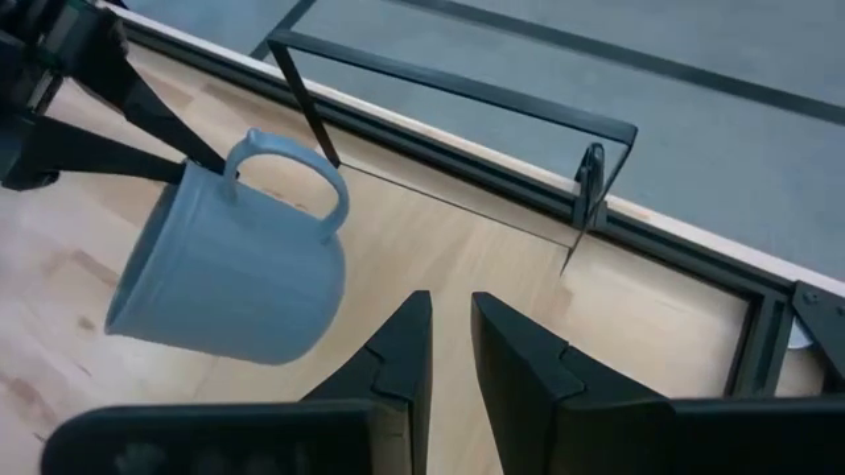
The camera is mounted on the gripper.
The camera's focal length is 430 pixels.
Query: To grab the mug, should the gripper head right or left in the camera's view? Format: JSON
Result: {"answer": "left"}
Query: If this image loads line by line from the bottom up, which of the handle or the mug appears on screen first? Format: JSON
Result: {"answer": "the mug"}
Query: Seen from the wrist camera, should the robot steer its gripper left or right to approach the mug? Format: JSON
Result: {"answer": "left"}
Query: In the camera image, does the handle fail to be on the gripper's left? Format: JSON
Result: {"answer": "no"}
